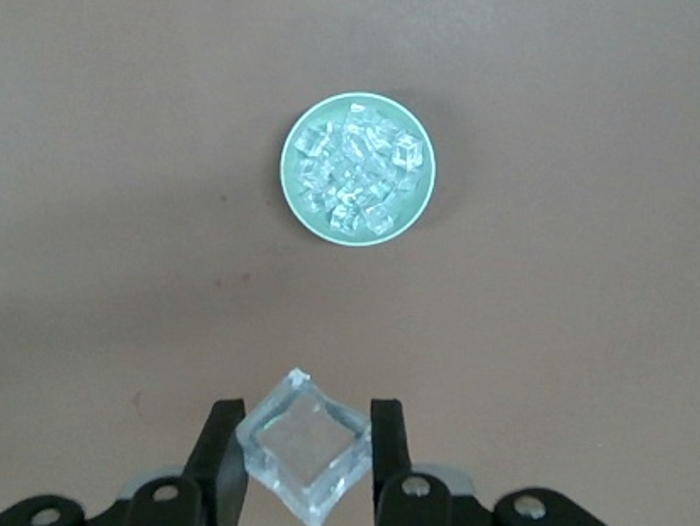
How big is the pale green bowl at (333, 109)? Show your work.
Actual span ≈ 13.4 cm
Opposite edges: (280, 168), (434, 168)
Span in the image = 434 − 280 = 154 px
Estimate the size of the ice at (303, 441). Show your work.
Actual span ≈ 2.9 cm
Opposite edges: (262, 404), (351, 485)
Span in the image = √((351 − 262)² + (485 − 404)²) = 120 px
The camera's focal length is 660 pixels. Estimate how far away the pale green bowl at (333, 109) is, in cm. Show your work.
Distance from the camera = focal length × actual span / span in the image = 660 × 13.4 / 154 = 57.4 cm
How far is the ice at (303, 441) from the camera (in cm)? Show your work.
Distance from the camera = focal length × actual span / span in the image = 660 × 2.9 / 120 = 15.9 cm
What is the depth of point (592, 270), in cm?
63.8
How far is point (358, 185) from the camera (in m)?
0.59
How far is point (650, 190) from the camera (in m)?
0.62
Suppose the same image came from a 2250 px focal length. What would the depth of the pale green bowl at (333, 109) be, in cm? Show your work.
Distance from the camera = focal length × actual span / span in the image = 2250 × 13.4 / 154 = 195.8 cm
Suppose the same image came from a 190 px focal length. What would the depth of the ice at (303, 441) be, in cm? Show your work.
Distance from the camera = focal length × actual span / span in the image = 190 × 2.9 / 120 = 4.6 cm
